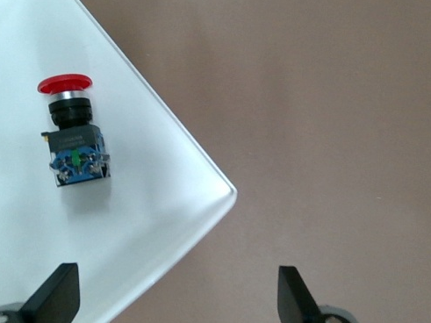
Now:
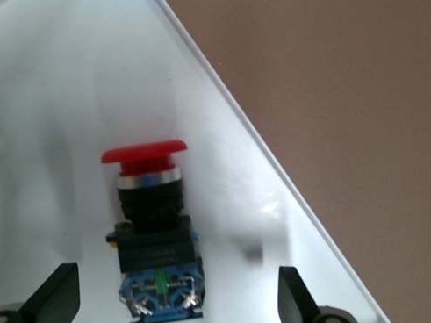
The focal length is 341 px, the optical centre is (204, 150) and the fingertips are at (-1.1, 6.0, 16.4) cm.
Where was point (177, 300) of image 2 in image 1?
[86, 168]
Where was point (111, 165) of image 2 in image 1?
[43, 91]
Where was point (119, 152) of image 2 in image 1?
[46, 81]
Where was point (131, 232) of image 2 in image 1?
[56, 134]
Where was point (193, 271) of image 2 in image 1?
[94, 149]
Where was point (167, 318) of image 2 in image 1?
[79, 179]
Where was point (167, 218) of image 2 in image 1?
[78, 119]
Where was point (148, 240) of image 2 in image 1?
[66, 132]
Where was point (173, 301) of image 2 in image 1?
[83, 169]
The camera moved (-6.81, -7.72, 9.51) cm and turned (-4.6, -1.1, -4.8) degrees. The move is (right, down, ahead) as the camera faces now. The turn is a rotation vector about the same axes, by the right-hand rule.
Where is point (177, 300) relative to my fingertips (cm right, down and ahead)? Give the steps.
In image 1: (86, 168)
Lens distortion: small
Corrected for the turn = (86, 168) rotated by (4.6, 1.1, 4.8) degrees = (93, 131)
Parallax in y = 131 − 300 = -169 px
Pixels from centre = 131 − 150 = -19 px
Depth = (focal length × move down − pixels from centre × move ahead) ÷ parallax = (341 × (-7.72) − (-19) × 9.51) ÷ (-169) = (-2632.52 − (-180.69)) ÷ (-169) = -2451.83 ÷ (-169) = 14.5 cm
Right of the camera = (x − centre x) × depth ÷ focal length = (177 − 204) × 14.5 ÷ 341 = -1.1 cm
Down from the camera = (y − centre y) × depth ÷ focal length = (300 − 150) × 14.5 ÷ 341 = 6.4 cm
From the fingertips = (right, down, depth) − fingertips = (-1.1, 6.4, 14.5) − (-1.1, 6.0, 16.4) = (0.0, 0.4, -1.9) cm
Is that point where the fingertips would close? yes
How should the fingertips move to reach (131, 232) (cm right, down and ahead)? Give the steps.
In image 1: (56, 134)
Lens distortion: small
Corrected for the turn = (56, 134) rotated by (4.6, 1.1, 4.8) degrees = (66, 95)
Parallax in y = 95 − 232 = -137 px
Pixels from centre = 95 − 150 = -55 px
Depth = (focal length × move down − pixels from centre × move ahead) ÷ parallax = (341 × (-7.72) − (-55) × 9.51) ÷ (-137) = (-2632.52 − (-523.05)) ÷ (-137) = -2109.47 ÷ (-137) = 15.4 cm
Right of the camera = (x − centre x) × depth ÷ focal length = (131 − 204) × 15.4 ÷ 341 = -3.3 cm
Down from the camera = (y − centre y) × depth ÷ focal length = (232 − 150) × 15.4 ÷ 341 = 3.7 cm
From the fingertips = (right, down, depth) − fingertips = (-3.3, 3.7, 15.4) − (-1.1, 6.0, 16.4) = (-2.2, -2.3, -1.0) cm
Is that point where the fingertips would close? no
